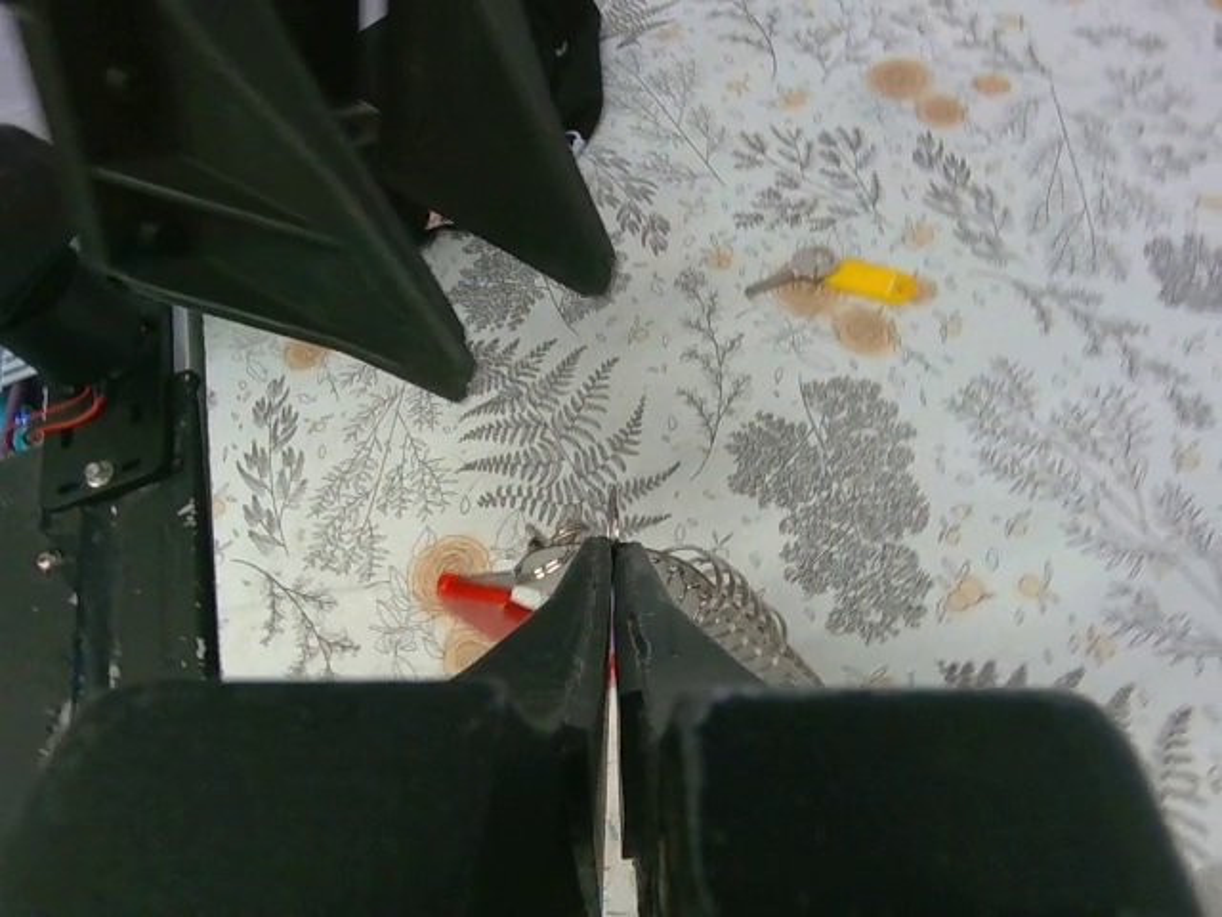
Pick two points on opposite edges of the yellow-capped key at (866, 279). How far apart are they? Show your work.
Actual span ≈ 4.4 cm
Edges: (833, 271), (917, 293)
Span in pixels = √((917 - 833)² + (293 - 271)²) = 87 px
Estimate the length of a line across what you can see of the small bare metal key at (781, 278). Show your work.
Actual span ≈ 5.2 cm
Edges: (749, 295), (832, 253)
Span in pixels = √((832 - 749)² + (295 - 253)²) = 93 px
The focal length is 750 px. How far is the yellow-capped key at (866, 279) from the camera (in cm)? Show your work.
Depth = focal length × actual span / span in pixels = 750 × 4.4 / 87 = 37.9 cm
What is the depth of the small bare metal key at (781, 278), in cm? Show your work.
Depth = focal length × actual span / span in pixels = 750 × 5.2 / 93 = 41.9 cm
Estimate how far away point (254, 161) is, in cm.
13.6
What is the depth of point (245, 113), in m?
0.13
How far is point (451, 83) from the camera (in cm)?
17.9
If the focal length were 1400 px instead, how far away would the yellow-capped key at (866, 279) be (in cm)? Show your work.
Depth = focal length × actual span / span in pixels = 1400 × 4.4 / 87 = 70.8 cm
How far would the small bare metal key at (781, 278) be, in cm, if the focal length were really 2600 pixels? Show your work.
Depth = focal length × actual span / span in pixels = 2600 × 5.2 / 93 = 145.4 cm
